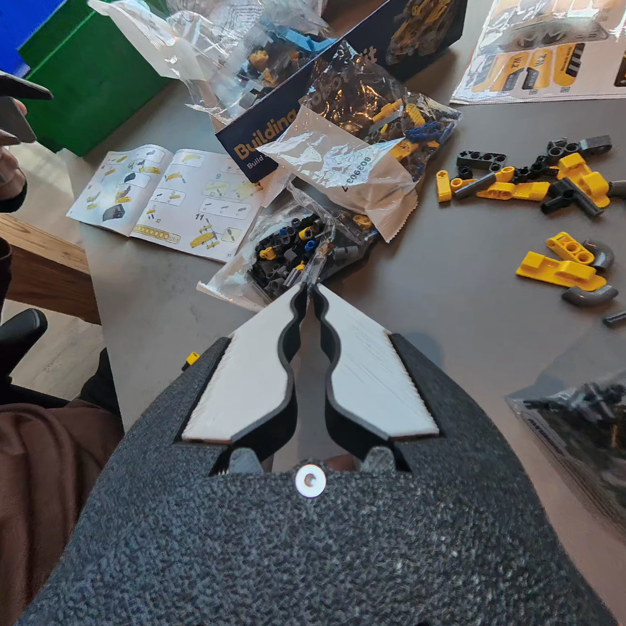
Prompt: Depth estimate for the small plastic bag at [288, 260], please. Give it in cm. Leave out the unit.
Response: 18.6

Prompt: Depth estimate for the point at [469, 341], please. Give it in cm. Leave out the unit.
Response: 15.9

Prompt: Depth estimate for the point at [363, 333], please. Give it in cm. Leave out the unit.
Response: 9.8

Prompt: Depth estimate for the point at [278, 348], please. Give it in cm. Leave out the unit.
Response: 9.0

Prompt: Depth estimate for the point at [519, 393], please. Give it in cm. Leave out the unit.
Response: 14.2

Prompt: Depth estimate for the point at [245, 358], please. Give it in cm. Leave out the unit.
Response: 8.6

